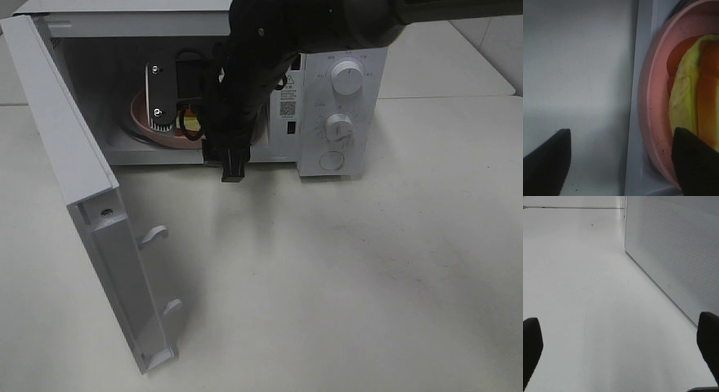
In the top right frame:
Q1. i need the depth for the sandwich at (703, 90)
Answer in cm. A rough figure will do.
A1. 21 cm.

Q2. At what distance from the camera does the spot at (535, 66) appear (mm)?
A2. 210 mm.

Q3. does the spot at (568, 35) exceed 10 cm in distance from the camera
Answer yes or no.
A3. Yes.

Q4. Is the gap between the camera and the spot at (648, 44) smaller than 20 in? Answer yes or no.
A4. Yes.

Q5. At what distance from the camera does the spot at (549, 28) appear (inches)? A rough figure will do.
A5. 8 in.

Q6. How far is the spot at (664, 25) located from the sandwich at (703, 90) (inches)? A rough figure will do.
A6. 3 in.

